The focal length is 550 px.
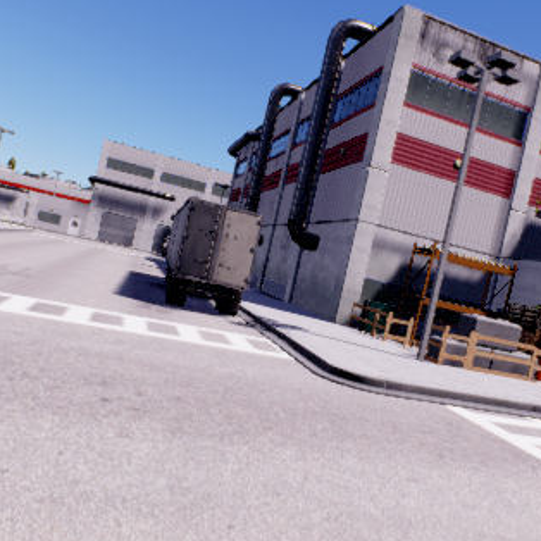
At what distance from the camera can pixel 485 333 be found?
18294mm

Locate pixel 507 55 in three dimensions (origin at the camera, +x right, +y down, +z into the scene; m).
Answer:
(7.28, -6.53, 16.45)

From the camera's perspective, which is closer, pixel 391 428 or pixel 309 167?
pixel 391 428

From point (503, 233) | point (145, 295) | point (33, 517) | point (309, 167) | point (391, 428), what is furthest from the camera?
point (309, 167)

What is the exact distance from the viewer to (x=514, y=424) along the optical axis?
11715 millimetres

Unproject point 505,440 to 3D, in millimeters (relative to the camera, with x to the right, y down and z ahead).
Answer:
(4497, 3236, 10066)

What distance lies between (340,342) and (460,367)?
421cm

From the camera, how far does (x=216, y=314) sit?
69.2 ft

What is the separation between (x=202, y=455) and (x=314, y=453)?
1.60 m

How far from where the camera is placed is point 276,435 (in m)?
7.61

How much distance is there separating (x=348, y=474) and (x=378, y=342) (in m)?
14.8

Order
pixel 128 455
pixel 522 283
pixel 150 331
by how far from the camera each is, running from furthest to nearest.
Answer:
pixel 522 283
pixel 150 331
pixel 128 455

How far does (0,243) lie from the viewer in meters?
34.5

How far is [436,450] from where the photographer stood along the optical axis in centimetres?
842

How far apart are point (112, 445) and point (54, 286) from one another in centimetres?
1407

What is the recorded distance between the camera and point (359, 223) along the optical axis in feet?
82.8

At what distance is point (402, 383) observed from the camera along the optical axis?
12530mm

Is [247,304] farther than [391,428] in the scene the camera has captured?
Yes

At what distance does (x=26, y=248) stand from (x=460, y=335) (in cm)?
2694

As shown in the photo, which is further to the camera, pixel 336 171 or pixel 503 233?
pixel 336 171

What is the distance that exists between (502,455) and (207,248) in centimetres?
1281

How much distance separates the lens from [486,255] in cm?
2719

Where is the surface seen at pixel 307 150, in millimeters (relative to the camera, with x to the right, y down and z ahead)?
(2130, -6465, 30044)
